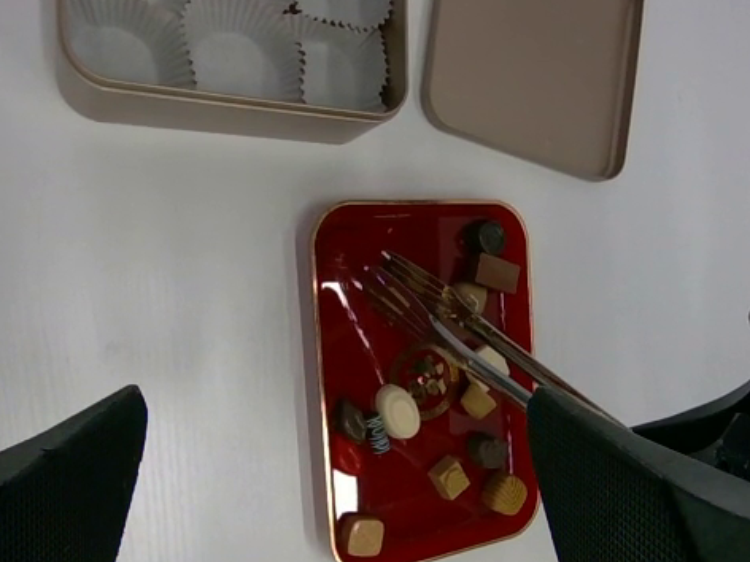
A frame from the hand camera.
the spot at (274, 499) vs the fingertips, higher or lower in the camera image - lower
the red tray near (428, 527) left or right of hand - right
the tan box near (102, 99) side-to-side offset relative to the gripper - left 4.6 inches
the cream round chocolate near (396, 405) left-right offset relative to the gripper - right 1.4 inches
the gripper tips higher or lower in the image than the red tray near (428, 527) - higher
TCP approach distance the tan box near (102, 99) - 8.1 inches
